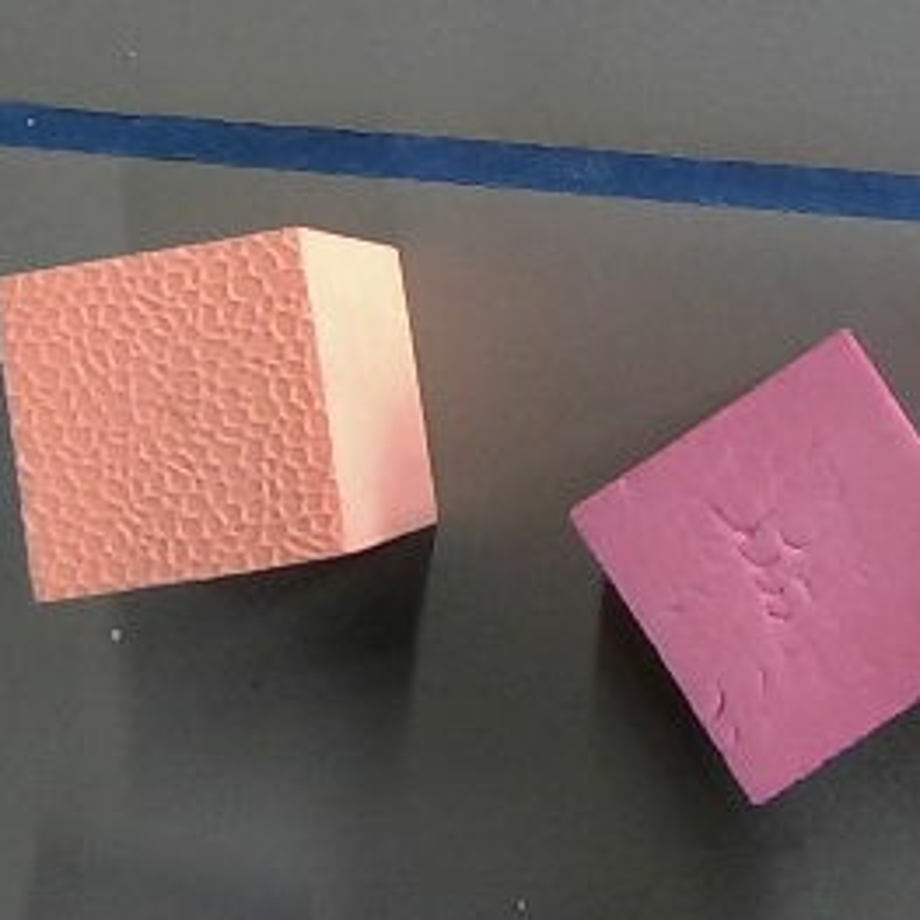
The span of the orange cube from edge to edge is 7.8 centimeters.
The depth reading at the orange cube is 29.1 centimeters.
